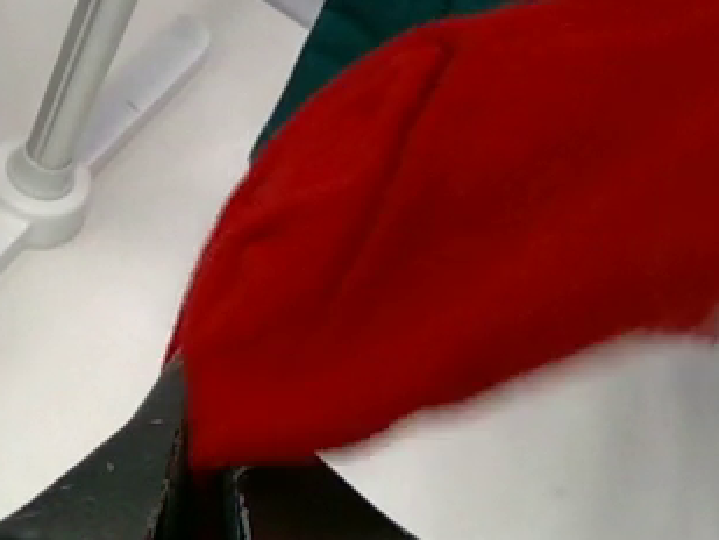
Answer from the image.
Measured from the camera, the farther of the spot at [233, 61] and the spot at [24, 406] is the spot at [233, 61].
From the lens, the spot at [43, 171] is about 44.4 cm away.
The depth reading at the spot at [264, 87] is 62.4 cm.
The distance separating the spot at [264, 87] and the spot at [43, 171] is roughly 21.7 cm.
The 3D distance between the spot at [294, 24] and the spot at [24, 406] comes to 38.6 cm.
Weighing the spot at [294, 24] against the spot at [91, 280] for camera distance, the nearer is the spot at [91, 280].
